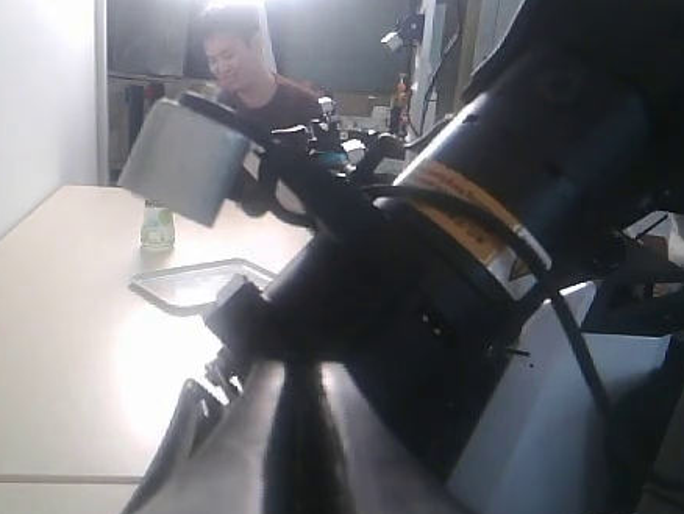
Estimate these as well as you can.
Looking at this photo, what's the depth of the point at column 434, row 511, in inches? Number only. 3.0
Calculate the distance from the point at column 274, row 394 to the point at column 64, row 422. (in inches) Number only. 27.7
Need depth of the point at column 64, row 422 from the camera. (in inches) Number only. 29.1
